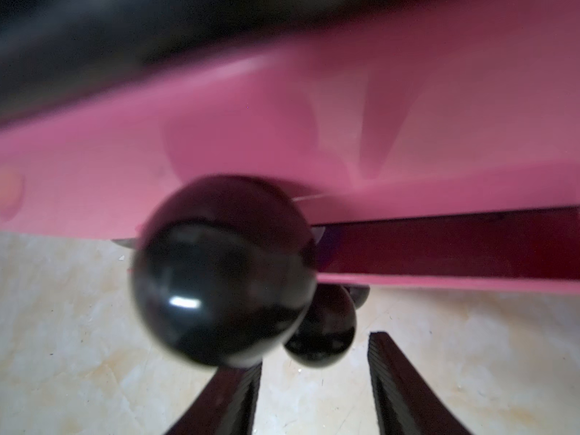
- viewer distance to the surface at (346,404) (inches): 6.5
- Euclidean distance the surface at (413,386) to the surface at (34,422) (inches): 14.7
- the surface at (105,333) distance from lens (inches): 10.3
